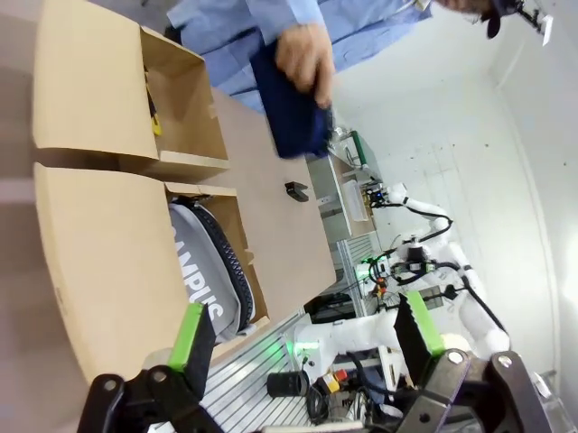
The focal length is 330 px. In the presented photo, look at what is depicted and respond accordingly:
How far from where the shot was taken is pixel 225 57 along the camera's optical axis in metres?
0.705

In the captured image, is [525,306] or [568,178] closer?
[568,178]

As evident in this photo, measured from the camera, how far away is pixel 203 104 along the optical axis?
592 mm

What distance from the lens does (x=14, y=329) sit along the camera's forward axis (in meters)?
0.245

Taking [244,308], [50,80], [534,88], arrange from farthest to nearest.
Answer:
[534,88], [244,308], [50,80]

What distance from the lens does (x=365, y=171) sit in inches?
90.44

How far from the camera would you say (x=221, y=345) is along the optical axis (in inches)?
16.96

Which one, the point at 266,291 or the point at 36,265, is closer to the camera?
the point at 36,265

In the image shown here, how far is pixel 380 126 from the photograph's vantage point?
351.1cm

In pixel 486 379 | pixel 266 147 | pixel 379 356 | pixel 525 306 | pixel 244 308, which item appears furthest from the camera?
pixel 525 306

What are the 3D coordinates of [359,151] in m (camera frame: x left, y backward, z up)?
(-0.467, -2.093, 0.463)

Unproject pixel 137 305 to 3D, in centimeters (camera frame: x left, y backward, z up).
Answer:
(15.3, -30.0, -8.5)

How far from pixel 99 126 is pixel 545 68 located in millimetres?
3269

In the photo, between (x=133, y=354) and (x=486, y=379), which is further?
(x=133, y=354)

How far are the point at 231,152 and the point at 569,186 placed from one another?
9.921 feet

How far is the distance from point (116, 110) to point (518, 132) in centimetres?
373.8

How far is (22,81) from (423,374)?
0.505 m

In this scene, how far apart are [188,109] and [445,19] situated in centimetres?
263.8

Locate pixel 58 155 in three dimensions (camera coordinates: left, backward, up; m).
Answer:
(0.301, -0.348, 0.086)

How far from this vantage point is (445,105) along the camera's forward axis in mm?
3211

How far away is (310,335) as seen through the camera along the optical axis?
3.451ft

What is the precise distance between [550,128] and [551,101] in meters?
0.266

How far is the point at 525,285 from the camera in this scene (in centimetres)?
270.9
